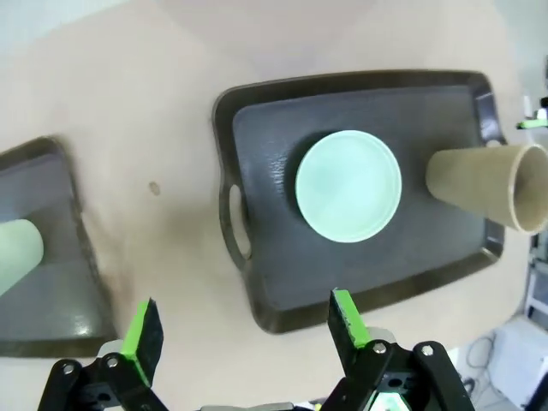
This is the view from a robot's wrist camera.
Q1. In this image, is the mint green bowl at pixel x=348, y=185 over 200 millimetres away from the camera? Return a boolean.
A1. True

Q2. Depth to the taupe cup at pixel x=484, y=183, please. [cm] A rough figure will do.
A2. 25 centimetres

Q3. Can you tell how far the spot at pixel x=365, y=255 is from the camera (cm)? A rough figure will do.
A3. 38 centimetres

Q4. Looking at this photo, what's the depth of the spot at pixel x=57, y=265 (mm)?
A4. 335 millimetres

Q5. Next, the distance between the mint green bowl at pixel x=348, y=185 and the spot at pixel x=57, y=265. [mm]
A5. 368 millimetres

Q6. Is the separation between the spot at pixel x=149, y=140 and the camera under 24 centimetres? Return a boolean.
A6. False

